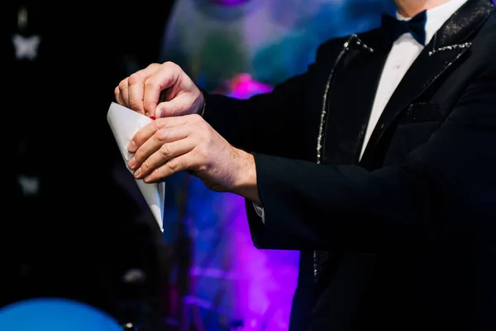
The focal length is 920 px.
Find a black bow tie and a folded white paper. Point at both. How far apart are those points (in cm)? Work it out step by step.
Black bow tie: pixel (405, 27), depth ≈ 173.0 cm
Folded white paper: pixel (123, 137), depth ≈ 137.8 cm
Gap across the image ≈ 52.9 cm
Depth gap = 173.0 - 137.8 = 35.2 cm
Total distance = √(gap across the image² + depth gap²) = √(52.9² + 35.2²) = 63.5 cm
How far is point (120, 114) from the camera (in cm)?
138.9
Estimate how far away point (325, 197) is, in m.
1.329
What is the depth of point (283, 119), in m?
1.881
